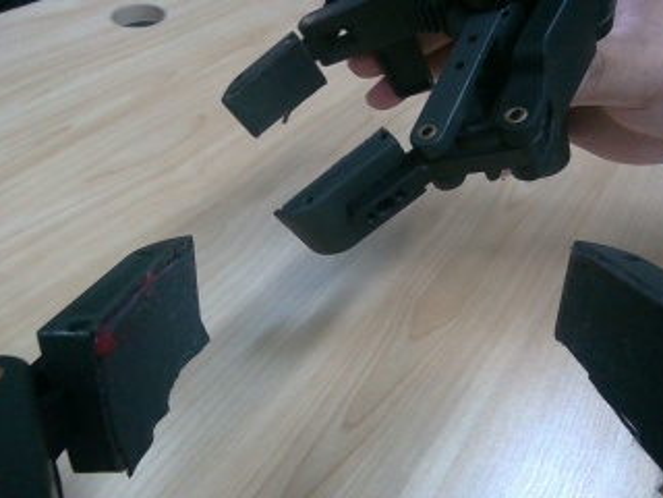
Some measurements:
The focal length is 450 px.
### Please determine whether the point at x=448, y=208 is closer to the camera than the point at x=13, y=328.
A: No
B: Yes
A: No

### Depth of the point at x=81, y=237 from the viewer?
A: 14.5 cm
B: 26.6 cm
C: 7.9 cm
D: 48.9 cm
B: 26.6 cm

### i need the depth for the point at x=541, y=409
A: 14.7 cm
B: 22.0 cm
B: 22.0 cm

